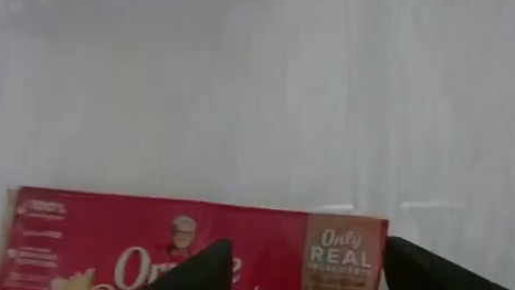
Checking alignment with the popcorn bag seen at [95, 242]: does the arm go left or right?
It's left for the popcorn bag seen at [95, 242].
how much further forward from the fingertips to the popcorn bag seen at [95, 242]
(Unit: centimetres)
About 3 cm along the axis.
